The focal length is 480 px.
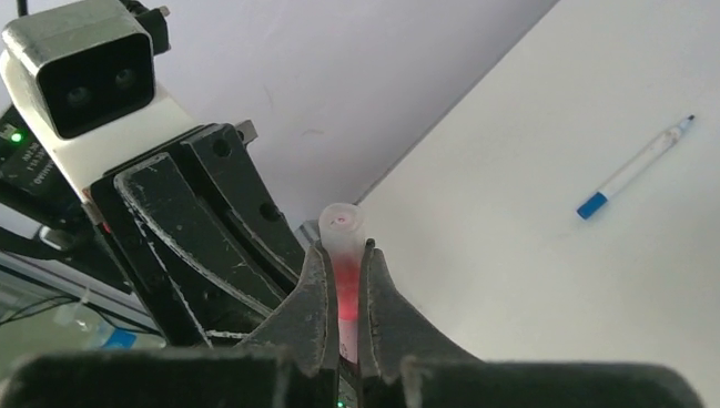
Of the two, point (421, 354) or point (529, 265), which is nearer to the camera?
point (421, 354)

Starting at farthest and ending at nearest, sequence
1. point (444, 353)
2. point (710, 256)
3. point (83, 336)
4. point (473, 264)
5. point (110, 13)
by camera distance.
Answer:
point (83, 336) → point (473, 264) → point (710, 256) → point (110, 13) → point (444, 353)

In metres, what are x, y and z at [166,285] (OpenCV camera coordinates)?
(-0.080, 0.034, 0.197)

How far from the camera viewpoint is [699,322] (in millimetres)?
434

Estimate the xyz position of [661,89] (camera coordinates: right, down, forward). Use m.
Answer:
(0.369, -0.140, 0.583)

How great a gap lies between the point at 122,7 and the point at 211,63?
0.511 metres

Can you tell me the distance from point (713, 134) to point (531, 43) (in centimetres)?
32.4

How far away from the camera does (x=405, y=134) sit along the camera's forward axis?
853mm

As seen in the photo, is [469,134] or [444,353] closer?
[444,353]

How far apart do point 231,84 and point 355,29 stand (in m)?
0.204

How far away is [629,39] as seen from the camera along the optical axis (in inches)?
25.72

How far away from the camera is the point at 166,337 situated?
207 millimetres

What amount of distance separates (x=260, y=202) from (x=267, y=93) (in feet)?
1.799

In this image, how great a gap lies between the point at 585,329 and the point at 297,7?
0.546m

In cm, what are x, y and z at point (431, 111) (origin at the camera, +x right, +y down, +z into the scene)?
(12.6, -16.4, 85.0)

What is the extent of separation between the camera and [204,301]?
0.199 metres

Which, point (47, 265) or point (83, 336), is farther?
point (83, 336)

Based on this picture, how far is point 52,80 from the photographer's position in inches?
6.15

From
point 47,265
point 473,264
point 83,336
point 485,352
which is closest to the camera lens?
point 485,352

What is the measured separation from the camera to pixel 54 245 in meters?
0.269

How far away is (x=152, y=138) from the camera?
0.642ft

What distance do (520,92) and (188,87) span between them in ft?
1.585

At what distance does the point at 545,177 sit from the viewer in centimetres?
61.2
